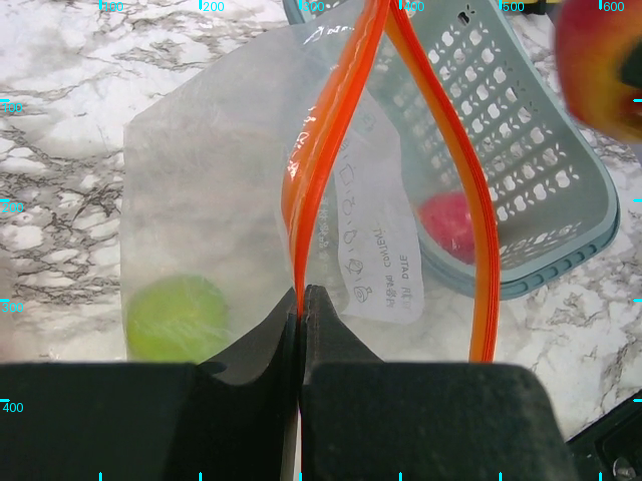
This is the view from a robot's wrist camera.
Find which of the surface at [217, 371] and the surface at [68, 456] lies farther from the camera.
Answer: surface at [217, 371]
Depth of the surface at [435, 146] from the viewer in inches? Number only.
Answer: 17.4
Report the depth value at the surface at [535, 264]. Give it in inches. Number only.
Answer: 9.8
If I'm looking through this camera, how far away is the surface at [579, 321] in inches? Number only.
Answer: 18.5
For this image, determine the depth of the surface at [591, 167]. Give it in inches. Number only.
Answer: 12.2
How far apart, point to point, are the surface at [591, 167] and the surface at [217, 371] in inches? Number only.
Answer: 13.5
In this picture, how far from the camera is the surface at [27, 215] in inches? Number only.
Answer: 12.9
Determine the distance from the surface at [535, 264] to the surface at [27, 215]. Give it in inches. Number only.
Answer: 15.5
